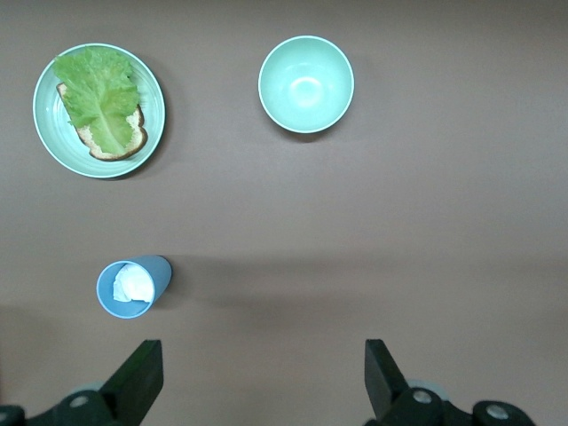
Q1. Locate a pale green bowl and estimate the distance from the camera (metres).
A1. <306, 84>, 0.531 metres

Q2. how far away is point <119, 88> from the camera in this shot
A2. about 0.509 metres

